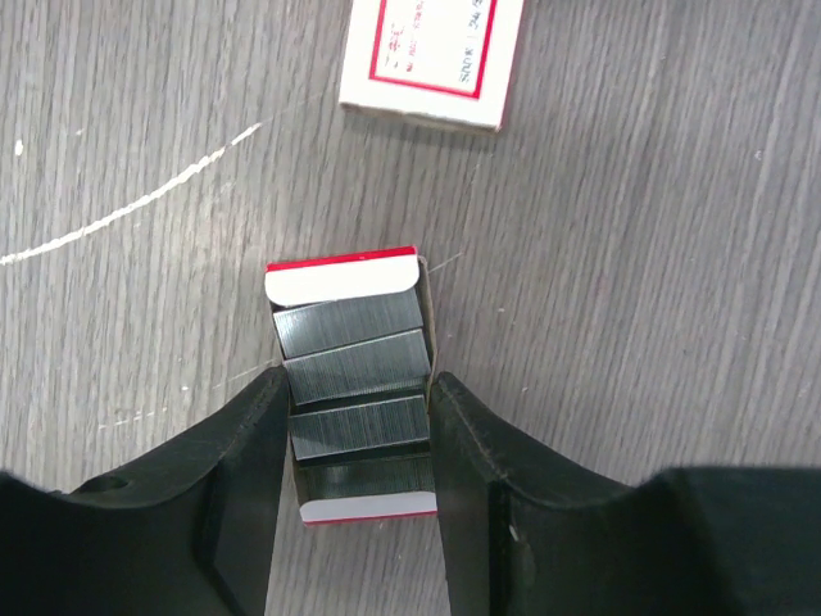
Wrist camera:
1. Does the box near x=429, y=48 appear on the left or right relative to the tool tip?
right
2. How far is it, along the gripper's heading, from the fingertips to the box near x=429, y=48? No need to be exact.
2 in
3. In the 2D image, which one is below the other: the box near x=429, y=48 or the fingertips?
the fingertips
